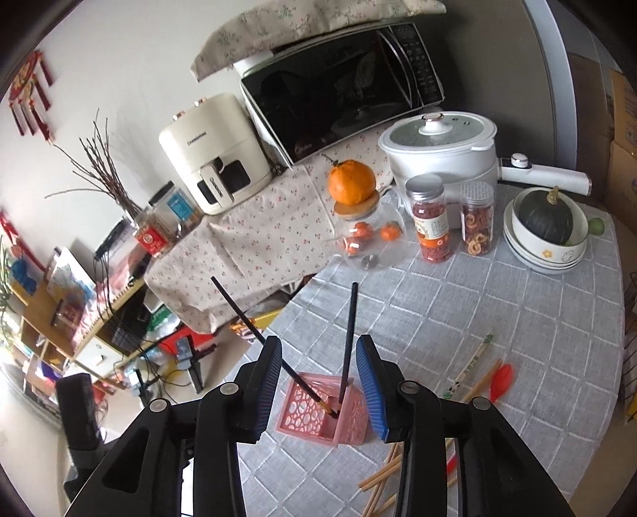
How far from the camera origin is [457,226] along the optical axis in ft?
1.23

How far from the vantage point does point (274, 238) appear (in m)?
0.67

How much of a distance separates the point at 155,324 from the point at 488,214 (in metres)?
1.02

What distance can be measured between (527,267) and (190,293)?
860 millimetres

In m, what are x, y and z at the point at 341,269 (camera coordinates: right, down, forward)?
(0.043, -0.021, 0.496)

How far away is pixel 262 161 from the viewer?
0.58m

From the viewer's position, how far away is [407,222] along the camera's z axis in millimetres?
453

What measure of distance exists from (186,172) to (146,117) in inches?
15.24

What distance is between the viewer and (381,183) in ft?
1.97

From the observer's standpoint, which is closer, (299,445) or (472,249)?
(299,445)

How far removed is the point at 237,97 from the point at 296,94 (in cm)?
19.6

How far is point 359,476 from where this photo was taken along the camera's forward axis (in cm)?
24.0

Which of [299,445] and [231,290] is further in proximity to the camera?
[231,290]

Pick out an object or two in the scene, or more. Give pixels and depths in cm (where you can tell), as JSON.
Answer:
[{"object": "squash", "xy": [545, 226]}, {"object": "pink perforated holder", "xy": [318, 413], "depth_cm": 30.2}]

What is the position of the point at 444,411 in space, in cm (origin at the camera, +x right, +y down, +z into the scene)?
(4.4, 4.6, 6.9)

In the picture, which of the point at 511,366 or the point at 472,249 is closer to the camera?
the point at 511,366

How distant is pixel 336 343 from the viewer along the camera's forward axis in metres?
0.39

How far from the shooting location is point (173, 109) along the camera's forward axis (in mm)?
568
